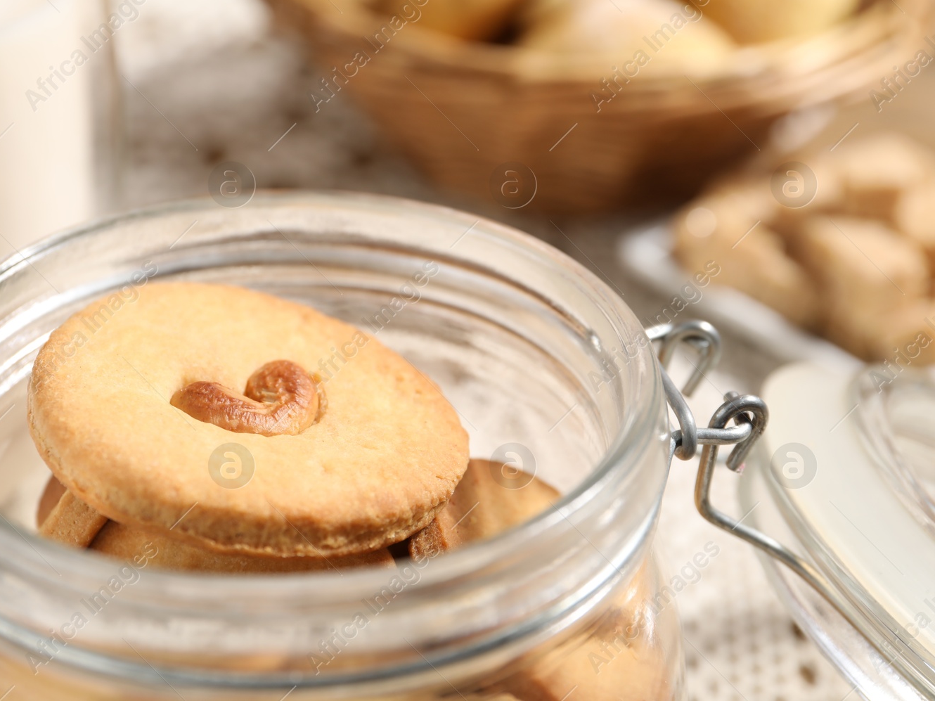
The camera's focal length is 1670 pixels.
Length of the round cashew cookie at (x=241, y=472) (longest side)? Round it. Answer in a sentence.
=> I'd say 6 cm.
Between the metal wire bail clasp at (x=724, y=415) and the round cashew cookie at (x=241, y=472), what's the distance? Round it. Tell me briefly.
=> 7 cm or so.
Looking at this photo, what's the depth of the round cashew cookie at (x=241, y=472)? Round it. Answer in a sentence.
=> I'd estimate 20 cm.
